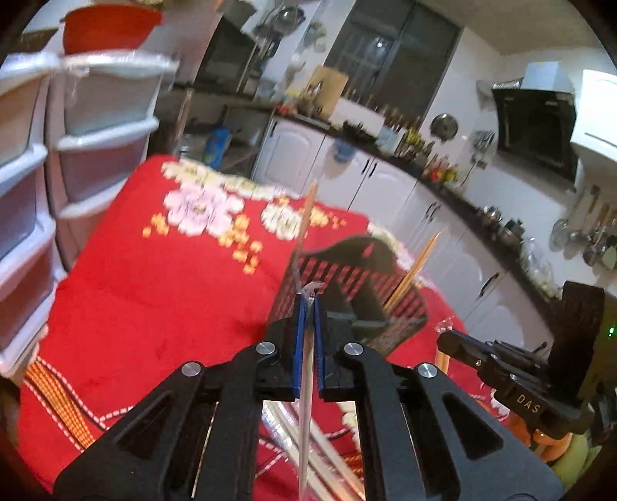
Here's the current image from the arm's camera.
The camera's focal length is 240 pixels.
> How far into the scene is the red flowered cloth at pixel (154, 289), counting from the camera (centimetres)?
That's 26.1 cm.
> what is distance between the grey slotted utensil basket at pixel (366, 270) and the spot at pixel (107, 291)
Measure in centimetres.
Approximately 33.6 cm.
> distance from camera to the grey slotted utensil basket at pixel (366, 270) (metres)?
That's 0.289 m.
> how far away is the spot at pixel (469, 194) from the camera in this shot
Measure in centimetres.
Somewhere near 174.4 cm.
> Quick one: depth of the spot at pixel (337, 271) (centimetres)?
28.1 cm, roughly.
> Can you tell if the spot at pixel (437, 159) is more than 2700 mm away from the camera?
no
